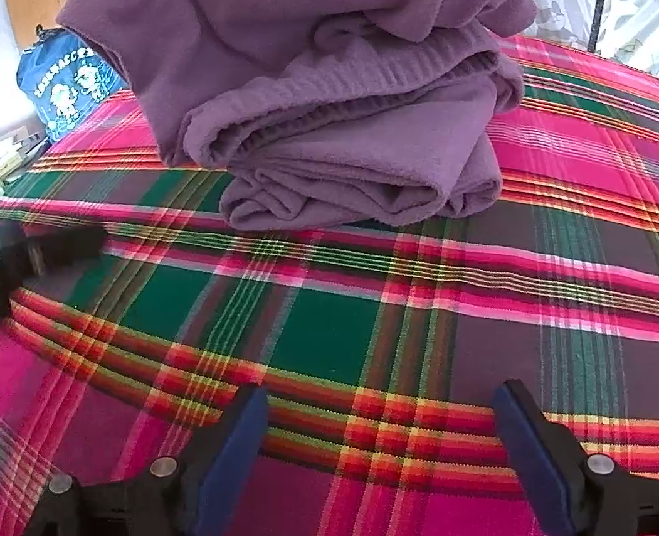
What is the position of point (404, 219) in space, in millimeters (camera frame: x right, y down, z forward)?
(36, -23, 182)

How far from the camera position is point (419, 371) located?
147mm

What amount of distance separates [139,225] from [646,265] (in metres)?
0.314

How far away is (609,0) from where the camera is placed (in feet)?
3.797

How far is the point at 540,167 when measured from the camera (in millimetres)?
235

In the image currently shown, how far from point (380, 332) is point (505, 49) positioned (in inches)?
19.51

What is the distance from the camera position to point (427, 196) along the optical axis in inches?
6.61

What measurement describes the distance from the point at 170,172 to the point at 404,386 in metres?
0.234

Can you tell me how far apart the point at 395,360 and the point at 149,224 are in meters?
0.180

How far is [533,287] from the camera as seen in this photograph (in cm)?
16.7

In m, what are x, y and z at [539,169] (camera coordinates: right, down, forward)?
(0.142, -0.070, 0.232)

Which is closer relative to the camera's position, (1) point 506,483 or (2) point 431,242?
(1) point 506,483

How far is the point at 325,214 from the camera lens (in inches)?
7.82

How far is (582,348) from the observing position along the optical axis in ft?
0.464

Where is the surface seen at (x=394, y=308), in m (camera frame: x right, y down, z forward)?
(0.029, 0.018, 0.170)

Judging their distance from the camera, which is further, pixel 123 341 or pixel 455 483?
pixel 123 341

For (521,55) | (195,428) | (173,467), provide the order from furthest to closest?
(521,55) → (195,428) → (173,467)

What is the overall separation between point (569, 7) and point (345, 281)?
201.0 centimetres

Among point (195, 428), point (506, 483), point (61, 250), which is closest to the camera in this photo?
point (506, 483)

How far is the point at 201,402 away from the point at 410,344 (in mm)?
91

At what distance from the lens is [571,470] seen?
0.074 meters

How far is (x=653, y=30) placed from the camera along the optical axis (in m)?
1.143

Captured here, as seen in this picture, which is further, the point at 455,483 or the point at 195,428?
the point at 195,428
